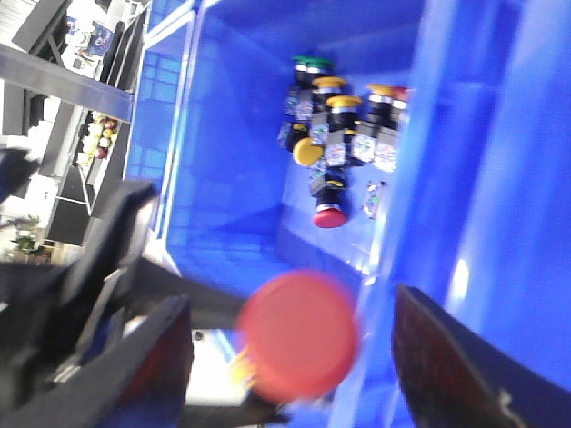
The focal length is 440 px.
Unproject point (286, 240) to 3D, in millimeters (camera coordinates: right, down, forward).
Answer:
(2, 35, 585)

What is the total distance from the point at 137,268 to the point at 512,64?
0.160 meters

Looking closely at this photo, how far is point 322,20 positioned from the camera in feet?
1.486

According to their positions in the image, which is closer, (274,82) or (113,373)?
(113,373)

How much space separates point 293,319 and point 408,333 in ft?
0.136

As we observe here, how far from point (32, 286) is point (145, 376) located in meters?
0.111

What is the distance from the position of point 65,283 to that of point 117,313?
0.077 ft

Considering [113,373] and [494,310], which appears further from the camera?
[494,310]

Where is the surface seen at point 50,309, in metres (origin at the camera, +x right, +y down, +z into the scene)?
(-0.086, 0.035, 0.167)

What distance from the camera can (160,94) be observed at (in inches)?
36.01

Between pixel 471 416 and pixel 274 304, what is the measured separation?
0.073m

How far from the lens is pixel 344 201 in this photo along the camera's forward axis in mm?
484

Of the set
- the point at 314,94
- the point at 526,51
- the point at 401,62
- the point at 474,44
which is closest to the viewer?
the point at 526,51

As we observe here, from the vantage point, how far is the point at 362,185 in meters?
0.456

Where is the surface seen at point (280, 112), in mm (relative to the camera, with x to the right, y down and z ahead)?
(-7, -135, 589)

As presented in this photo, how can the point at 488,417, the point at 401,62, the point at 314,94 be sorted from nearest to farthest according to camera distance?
the point at 488,417, the point at 401,62, the point at 314,94

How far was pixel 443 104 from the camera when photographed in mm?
176

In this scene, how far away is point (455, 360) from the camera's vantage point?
8.1 cm

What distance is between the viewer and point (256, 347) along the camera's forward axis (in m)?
0.133

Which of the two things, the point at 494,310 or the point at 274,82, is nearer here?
the point at 494,310

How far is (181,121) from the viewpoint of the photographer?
1.825 ft

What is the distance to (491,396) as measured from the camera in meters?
0.069

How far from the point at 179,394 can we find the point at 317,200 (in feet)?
1.302
